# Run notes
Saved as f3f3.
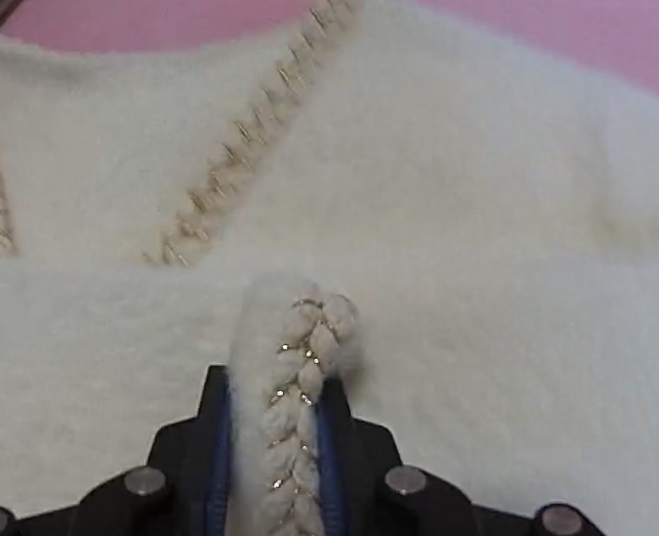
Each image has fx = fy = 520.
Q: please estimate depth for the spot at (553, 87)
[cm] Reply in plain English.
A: In camera coordinates, the spot at (553, 87) has a depth of 16.1 cm.
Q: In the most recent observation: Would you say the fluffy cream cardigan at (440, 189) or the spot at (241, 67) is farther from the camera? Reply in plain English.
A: When the fluffy cream cardigan at (440, 189) and the spot at (241, 67) are compared by camera distance, the farther is the spot at (241, 67).
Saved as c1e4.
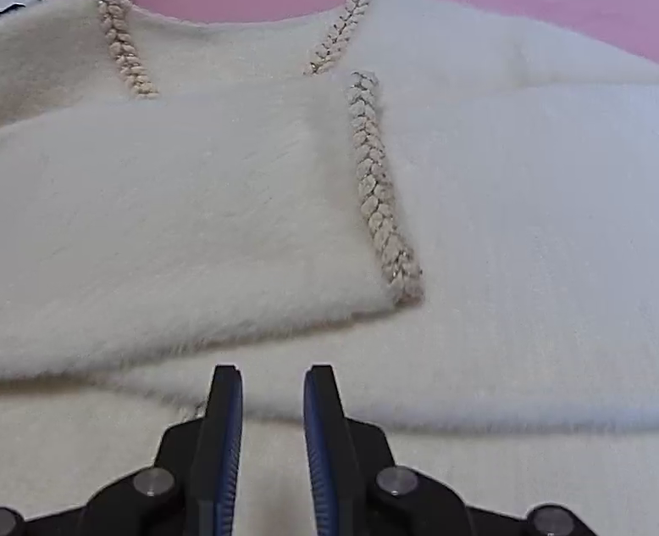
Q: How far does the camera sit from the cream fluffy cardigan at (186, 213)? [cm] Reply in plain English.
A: From the lens, the cream fluffy cardigan at (186, 213) is about 24.2 cm away.
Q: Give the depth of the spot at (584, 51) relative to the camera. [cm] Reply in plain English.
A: By my estimate, the spot at (584, 51) is 26.7 cm from the camera.
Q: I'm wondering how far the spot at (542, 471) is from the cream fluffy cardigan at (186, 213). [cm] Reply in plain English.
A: The distance separating the cream fluffy cardigan at (186, 213) and the spot at (542, 471) is roughly 19.1 cm.
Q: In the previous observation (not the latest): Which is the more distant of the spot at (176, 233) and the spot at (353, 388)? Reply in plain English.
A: Between the spot at (176, 233) and the spot at (353, 388), the object deeper in the scene is the spot at (176, 233).
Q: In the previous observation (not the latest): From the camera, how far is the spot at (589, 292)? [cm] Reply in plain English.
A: The spot at (589, 292) sits 12.9 cm from the camera.
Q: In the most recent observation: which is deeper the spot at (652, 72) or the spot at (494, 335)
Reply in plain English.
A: Of the spot at (652, 72) and the spot at (494, 335), the camera is farther from the spot at (652, 72).
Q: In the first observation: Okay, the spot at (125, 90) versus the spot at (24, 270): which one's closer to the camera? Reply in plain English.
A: Depth-wise, of the spot at (125, 90) and the spot at (24, 270), the nearer is the spot at (24, 270).
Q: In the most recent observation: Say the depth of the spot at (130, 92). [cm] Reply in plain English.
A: From where the picture was taken, the spot at (130, 92) is about 30.0 cm away.
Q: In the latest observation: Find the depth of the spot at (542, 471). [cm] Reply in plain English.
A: The range from the camera to the spot at (542, 471) is 15.8 cm.
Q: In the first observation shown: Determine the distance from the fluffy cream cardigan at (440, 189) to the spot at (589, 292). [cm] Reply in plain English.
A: The distance separating the fluffy cream cardigan at (440, 189) and the spot at (589, 292) is roughly 5.2 cm.
